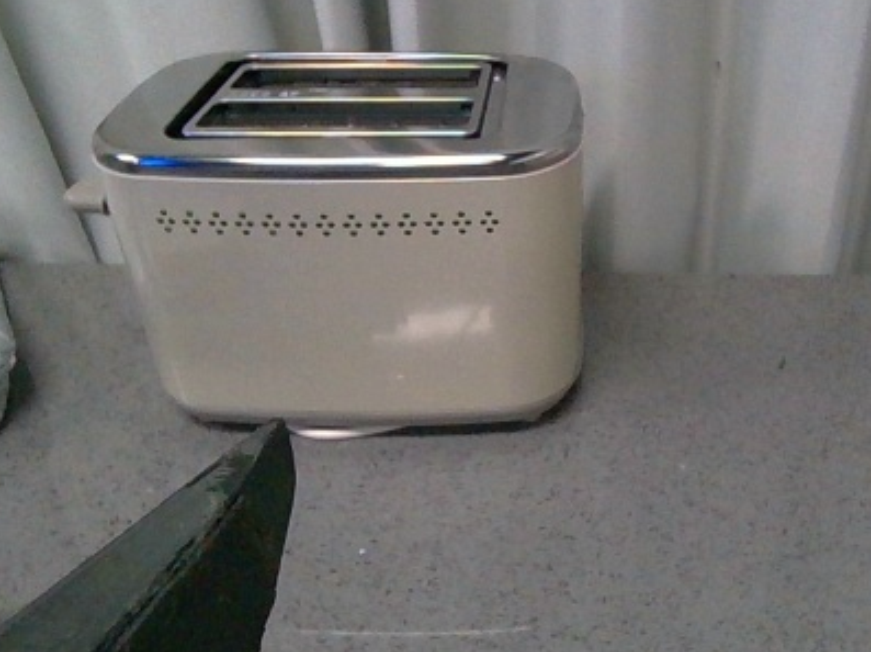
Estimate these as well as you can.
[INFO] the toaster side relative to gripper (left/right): Left
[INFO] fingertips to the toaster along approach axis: 30 cm
